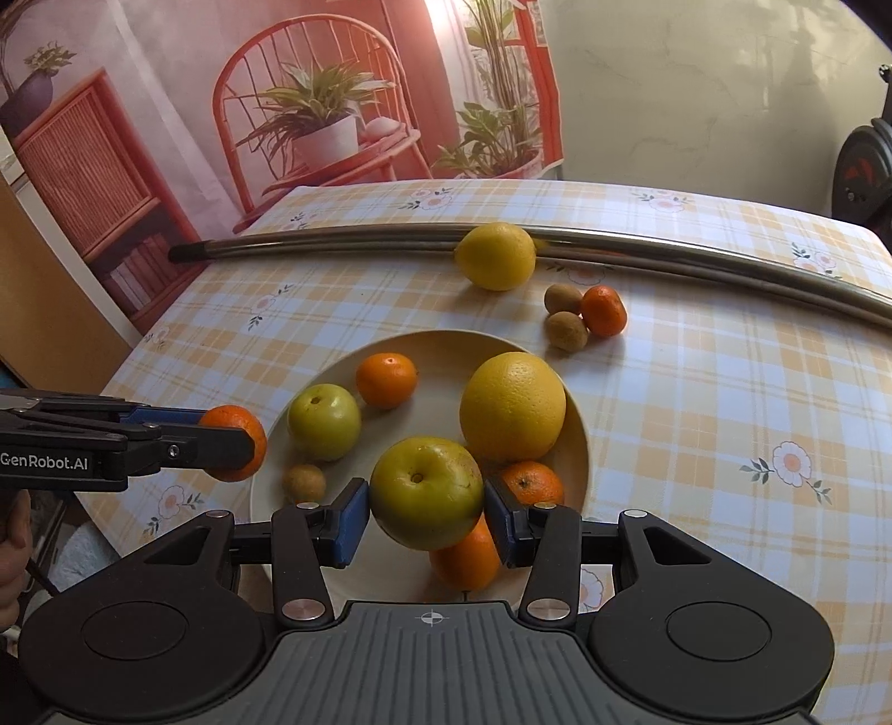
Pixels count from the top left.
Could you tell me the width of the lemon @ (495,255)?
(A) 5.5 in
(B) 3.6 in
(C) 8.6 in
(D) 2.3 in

(D)

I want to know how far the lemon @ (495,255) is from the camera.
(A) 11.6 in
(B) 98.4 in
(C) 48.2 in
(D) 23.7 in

(A)

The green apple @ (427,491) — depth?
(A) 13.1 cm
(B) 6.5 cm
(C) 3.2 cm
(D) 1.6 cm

(A)

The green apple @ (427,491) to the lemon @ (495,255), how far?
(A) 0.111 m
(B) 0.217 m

(B)

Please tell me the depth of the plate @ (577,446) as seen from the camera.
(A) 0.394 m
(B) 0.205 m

(B)

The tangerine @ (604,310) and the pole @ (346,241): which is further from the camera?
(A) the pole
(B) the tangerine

(A)

